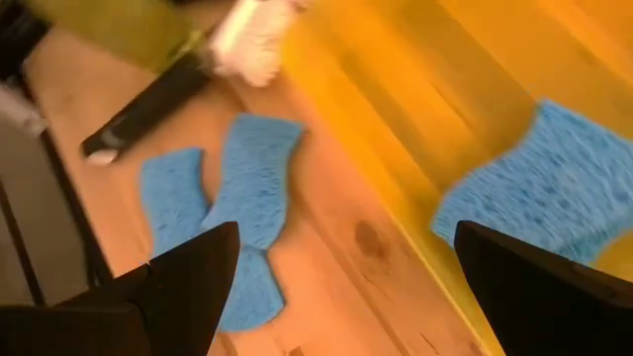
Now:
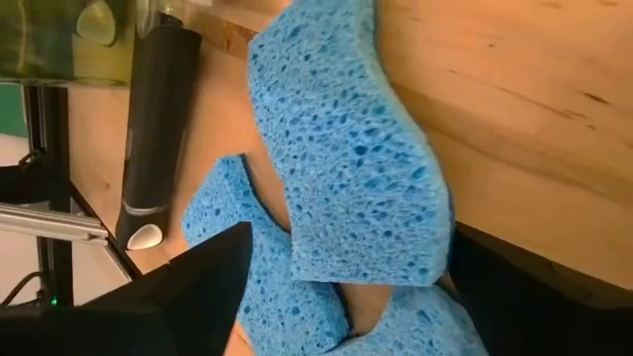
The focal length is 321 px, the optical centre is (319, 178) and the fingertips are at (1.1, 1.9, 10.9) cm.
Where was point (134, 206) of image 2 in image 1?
[111, 133]
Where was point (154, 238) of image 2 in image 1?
[108, 158]
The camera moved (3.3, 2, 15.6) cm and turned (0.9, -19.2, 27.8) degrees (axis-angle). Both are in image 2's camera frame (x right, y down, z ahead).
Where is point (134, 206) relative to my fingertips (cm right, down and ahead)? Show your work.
In image 1: (111, 133)
Lens distortion: small
With the camera's turn undone = (111, 133) rotated by (-0.9, 19.2, -27.8) degrees = (241, 208)
Disparity in x = 241 - 134 = 107 px
Pixels from centre = 241 - 319 = -78 px
Depth = (focal length * move right - pixels from centre * move ahead) / disparity = (321 * 3.3 - (-78) * 15.6) / 107 = (1059.3 - (-1216.8)) / 107 = 2276.1 / 107 = 21.3 cm
Right of the camera ≈ -12.5 cm
Down from the camera ≈ 1.8 cm
From the fingertips = (right, down, depth) - fingertips = (-12.5, 1.8, 21.3) - (1.1, 1.9, 10.9) = (-13.6, -0.1, 10.4) cm
Between the fingers? no
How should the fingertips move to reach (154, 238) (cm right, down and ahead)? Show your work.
In image 1: (108, 158)
Lens distortion: small
With the camera's turn undone = (108, 158) rotated by (-0.9, 19.2, -27.8) degrees = (248, 229)
Disparity in x = 248 - 154 = 94 px
Pixels from centre = 248 - 319 = -71 px
Depth = (focal length * move right - pixels from centre * move ahead) / disparity = (321 * 3.3 - (-71) * 15.6) / 94 = (1059.3 - (-1107.6)) / 94 = 2166.9 / 94 = 23.1 cm
Right of the camera ≈ -12.0 cm
Down from the camera ≈ 4.4 cm
From the fingertips = (right, down, depth) - fingertips = (-12.0, 4.4, 23.1) - (1.1, 1.9, 10.9) = (-13.1, 2.5, 12.2) cm
Between the fingers? no
